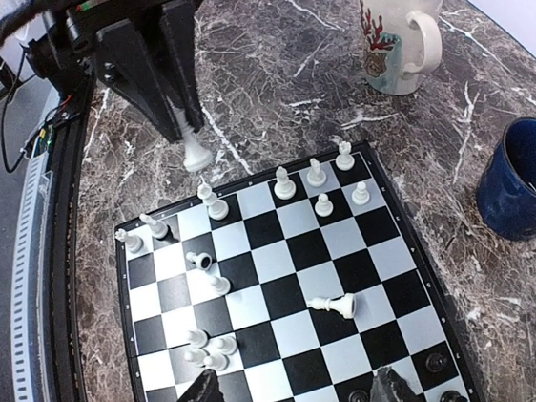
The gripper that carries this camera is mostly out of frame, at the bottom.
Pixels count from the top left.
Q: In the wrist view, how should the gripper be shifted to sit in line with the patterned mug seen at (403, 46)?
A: 11.0 cm to the right and 12.2 cm up
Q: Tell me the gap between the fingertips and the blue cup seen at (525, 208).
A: 22.7 cm
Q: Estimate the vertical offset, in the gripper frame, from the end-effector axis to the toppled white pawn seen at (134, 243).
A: 6.0 cm down
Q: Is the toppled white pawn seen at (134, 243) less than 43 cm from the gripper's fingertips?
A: Yep
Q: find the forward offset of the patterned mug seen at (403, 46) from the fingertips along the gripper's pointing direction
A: 28.2 cm
